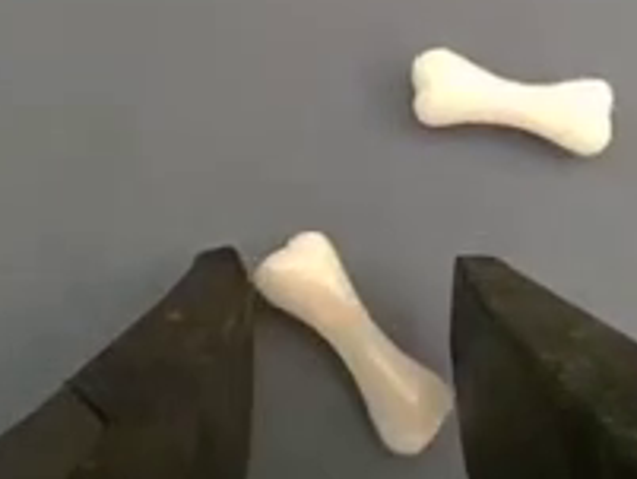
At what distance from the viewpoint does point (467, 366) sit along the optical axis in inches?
3.94

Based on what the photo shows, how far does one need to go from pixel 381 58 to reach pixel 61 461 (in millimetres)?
74

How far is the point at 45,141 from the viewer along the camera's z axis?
109 mm

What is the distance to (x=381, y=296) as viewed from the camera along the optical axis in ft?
0.38

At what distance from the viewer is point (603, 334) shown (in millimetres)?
87

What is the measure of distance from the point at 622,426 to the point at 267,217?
0.173 ft

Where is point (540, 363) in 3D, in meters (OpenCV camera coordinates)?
(0.017, 0.009, 0.082)

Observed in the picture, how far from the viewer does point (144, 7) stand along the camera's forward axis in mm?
116

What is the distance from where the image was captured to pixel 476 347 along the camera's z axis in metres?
0.10

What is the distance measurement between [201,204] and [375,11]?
0.112 ft

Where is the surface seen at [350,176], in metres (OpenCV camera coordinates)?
(0.003, -0.008, 0.119)

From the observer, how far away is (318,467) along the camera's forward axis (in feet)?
0.36

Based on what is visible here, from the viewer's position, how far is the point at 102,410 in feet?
0.23

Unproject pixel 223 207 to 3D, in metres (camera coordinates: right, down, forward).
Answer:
(-0.011, -0.004, 0.114)

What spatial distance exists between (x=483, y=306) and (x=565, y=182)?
1.54 inches

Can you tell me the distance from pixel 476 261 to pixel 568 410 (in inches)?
1.19

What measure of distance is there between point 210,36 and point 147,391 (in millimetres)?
56

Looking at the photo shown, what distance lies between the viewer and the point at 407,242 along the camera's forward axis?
119 millimetres
